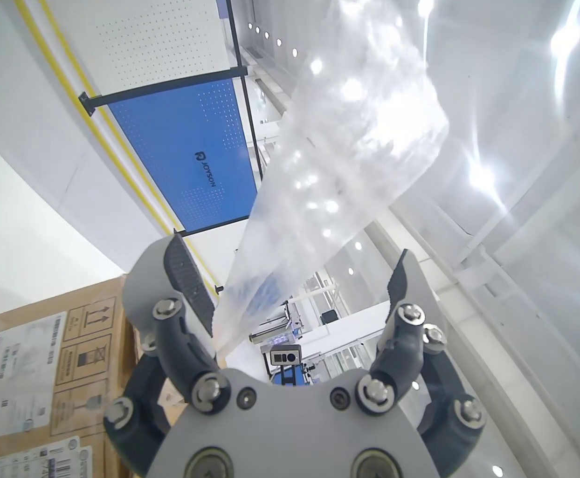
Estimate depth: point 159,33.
138.3 cm
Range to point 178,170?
208.8 cm
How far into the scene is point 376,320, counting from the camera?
501.6 cm
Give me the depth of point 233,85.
173.0 cm
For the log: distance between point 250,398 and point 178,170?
237.9 cm
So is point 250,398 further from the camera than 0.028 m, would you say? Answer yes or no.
yes
